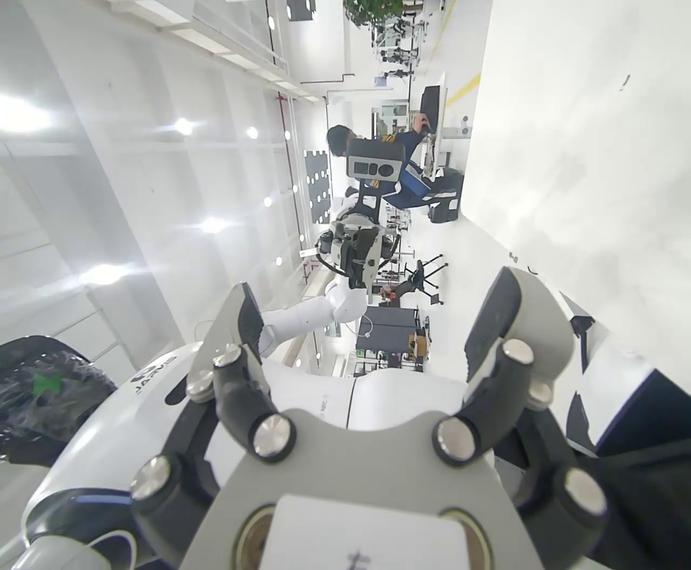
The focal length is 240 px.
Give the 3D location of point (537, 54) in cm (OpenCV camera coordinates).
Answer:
(25.5, -31.7, 35.9)

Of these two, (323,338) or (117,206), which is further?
(323,338)

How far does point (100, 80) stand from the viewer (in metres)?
3.177

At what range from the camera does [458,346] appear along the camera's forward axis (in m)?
2.783

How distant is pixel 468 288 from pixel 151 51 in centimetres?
569.1

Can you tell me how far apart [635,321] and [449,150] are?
3.714 meters

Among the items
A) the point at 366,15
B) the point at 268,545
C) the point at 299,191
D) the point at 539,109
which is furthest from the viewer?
the point at 299,191

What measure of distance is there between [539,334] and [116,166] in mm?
5123

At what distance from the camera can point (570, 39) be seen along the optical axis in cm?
29.2

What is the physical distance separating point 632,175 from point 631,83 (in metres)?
0.084

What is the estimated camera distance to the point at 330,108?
616.9 cm

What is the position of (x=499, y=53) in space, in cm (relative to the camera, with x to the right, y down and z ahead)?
(26.9, -42.9, 48.6)

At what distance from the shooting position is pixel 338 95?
6.007 metres

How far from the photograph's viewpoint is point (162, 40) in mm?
3759

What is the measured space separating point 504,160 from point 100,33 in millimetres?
5399

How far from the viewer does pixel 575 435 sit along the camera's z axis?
0.640 meters

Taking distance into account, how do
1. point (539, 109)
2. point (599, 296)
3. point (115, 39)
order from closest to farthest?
point (599, 296), point (539, 109), point (115, 39)

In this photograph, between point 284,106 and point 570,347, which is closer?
point 570,347

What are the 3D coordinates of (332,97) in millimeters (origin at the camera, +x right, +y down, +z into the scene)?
(-853, -4270, 6060)

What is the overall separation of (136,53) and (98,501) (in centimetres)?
555.0

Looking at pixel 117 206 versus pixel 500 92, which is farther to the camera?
pixel 117 206

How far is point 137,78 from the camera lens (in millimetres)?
3531

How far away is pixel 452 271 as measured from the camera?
125.85 inches
